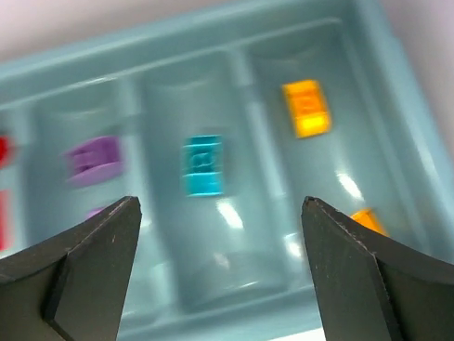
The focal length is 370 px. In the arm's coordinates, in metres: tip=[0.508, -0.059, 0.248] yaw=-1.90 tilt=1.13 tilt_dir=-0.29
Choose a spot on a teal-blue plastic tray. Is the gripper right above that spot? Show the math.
Teal-blue plastic tray: pixel (203, 24)
Where the gripper would land: (242, 237)
Error right in the picture ≈ -0.032 m
Error up in the picture ≈ 0.199 m
Picture right, in the arm's axes = (cos(yaw), sin(yaw)) = (cos(-1.90), sin(-1.90)) = (-0.323, -0.946)
Picture up, in the arm's axes = (-sin(yaw), cos(yaw)) = (0.946, -0.323)
Move = error right * picture right + error up * picture up = -0.032 * (-0.323, -0.946) + 0.199 * (0.946, -0.323) = (0.199, -0.034) m
Goal = tip + move = (0.508, -0.059) + (0.199, -0.034) = (0.707, -0.093) m
Distance to move = sqrt(0.199^2 + (-0.034)^2) = 0.202 m
Lined up (within 0.02 m)? 0.202 >= 0.02, so no
